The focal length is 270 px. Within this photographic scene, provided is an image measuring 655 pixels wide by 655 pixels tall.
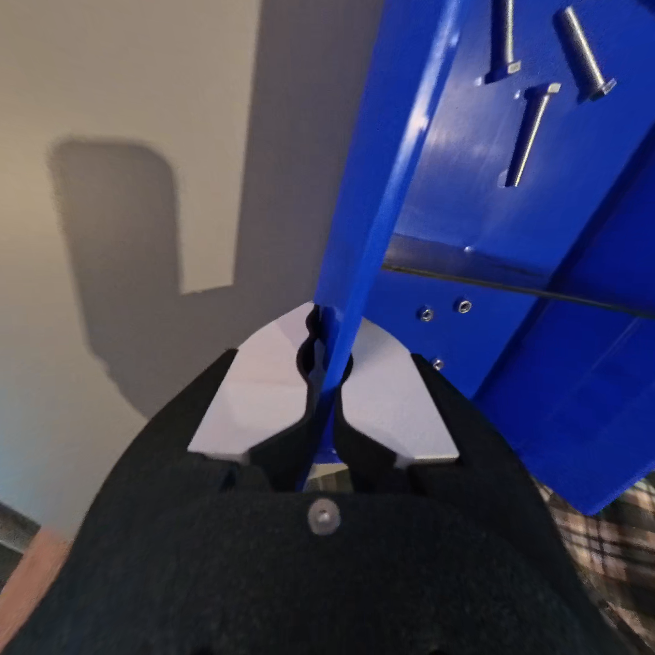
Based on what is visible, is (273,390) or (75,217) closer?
(273,390)

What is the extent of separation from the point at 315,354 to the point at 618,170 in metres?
0.216

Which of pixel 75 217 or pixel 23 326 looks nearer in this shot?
pixel 75 217

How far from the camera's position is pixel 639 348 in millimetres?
162

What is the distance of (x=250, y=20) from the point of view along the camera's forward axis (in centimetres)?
11.1

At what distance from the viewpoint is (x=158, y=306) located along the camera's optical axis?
16.4cm

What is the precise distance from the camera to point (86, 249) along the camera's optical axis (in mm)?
142

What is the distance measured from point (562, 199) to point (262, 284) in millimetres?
193

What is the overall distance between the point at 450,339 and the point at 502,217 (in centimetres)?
8.9

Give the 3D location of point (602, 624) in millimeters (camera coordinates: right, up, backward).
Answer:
(42, -45, -42)

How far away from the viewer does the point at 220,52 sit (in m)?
0.114

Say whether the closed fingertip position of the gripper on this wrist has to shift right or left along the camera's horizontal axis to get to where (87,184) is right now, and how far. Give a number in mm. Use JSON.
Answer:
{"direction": "left", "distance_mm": 111}

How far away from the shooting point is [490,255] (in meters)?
0.181

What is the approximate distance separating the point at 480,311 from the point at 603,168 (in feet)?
0.349

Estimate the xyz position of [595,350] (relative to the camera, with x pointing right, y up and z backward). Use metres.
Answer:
(0.175, -0.015, -0.180)

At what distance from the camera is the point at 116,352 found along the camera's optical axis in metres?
0.174

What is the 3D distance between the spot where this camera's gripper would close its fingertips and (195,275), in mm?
79

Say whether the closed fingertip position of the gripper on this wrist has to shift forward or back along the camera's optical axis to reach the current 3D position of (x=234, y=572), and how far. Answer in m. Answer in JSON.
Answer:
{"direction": "back", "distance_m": 0.101}

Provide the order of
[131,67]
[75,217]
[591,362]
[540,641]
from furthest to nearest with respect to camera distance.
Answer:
[591,362] → [75,217] → [131,67] → [540,641]

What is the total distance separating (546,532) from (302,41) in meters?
0.181

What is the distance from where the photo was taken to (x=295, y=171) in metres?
0.141

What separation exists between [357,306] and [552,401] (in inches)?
8.17

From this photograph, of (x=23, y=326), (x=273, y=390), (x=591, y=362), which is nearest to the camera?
(x=273, y=390)

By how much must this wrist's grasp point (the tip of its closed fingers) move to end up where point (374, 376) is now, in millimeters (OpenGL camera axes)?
(15, -25, 58)

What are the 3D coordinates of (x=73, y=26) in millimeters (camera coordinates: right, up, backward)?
(-95, 113, -103)

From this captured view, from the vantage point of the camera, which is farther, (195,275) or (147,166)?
(195,275)

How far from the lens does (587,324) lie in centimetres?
18.4
